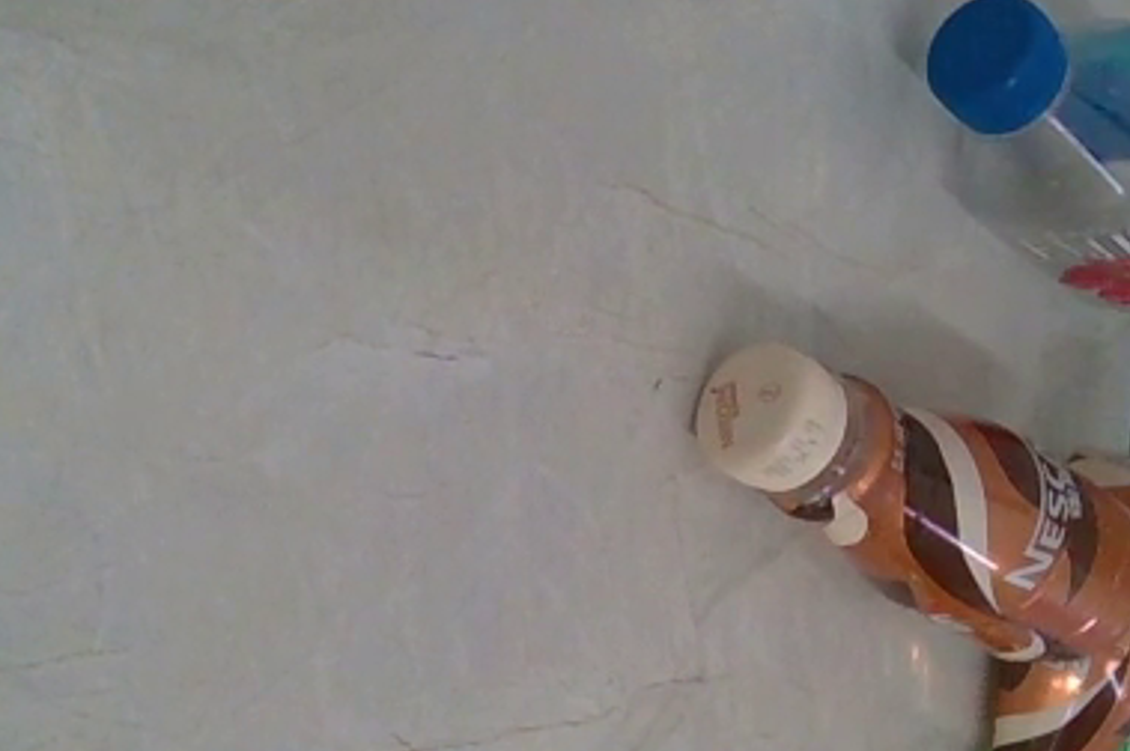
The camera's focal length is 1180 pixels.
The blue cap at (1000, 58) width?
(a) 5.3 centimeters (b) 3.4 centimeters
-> (b) 3.4 centimeters
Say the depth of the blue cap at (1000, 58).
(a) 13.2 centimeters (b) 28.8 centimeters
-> (b) 28.8 centimeters
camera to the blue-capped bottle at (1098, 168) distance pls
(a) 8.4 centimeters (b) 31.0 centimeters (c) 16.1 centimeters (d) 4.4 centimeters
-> (b) 31.0 centimeters
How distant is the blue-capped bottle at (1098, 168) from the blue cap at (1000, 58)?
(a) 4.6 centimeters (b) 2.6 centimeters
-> (a) 4.6 centimeters
